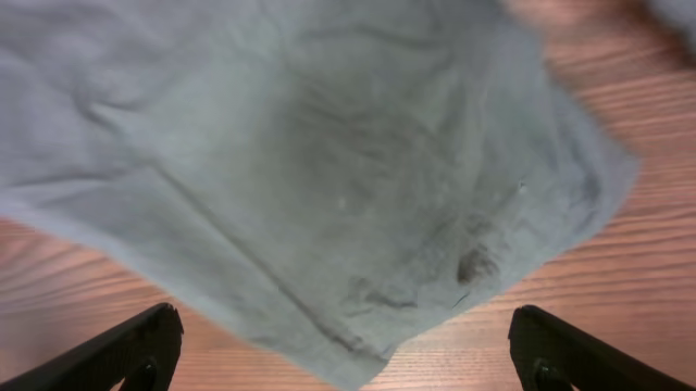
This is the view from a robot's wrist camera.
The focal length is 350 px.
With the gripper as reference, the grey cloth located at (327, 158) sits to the left.
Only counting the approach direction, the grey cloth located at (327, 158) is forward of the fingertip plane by 12.9 centimeters.
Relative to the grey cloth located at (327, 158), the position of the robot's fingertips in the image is lower.
